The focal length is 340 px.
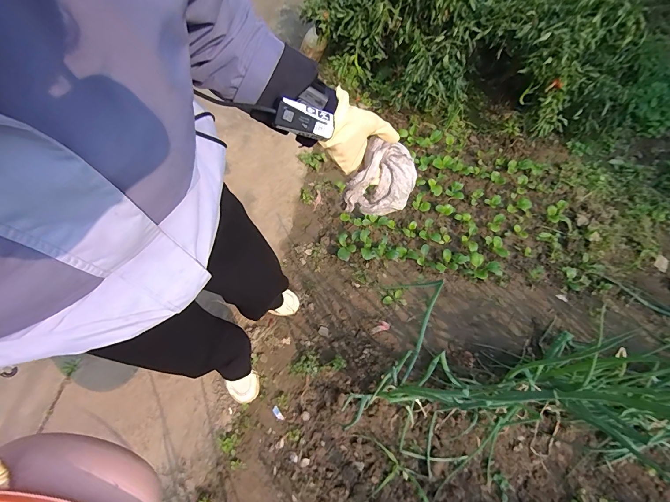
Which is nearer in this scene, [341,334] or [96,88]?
[96,88]

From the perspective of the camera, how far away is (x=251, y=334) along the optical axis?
122.7 centimetres

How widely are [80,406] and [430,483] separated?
1.179m

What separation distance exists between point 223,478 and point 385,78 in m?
2.204

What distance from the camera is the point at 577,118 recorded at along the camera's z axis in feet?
5.892

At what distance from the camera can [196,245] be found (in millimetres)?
368

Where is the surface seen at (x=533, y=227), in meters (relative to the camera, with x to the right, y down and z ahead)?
(0.959, -0.112, 1.637)

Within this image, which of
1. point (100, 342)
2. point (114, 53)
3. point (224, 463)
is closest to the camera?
point (114, 53)

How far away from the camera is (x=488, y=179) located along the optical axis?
1.746 meters

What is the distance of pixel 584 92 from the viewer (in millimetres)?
1724

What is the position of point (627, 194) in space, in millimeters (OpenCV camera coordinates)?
(1507, -290, 1749)

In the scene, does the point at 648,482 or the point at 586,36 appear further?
the point at 586,36

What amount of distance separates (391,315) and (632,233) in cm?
129.3

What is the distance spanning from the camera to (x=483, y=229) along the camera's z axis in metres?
1.598

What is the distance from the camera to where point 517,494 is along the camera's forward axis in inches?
43.20

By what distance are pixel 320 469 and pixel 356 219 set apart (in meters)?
0.945

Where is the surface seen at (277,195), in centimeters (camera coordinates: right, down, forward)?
(-27.0, -26.4, 160.5)

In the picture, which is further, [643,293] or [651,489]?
[643,293]

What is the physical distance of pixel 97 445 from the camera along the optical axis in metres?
0.548

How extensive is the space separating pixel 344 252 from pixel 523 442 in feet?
2.906

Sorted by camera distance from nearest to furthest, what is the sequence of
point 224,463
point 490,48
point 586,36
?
point 224,463 < point 586,36 < point 490,48

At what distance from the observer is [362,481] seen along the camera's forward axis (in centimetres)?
108.8

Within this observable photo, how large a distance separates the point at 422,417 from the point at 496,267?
26.62 inches
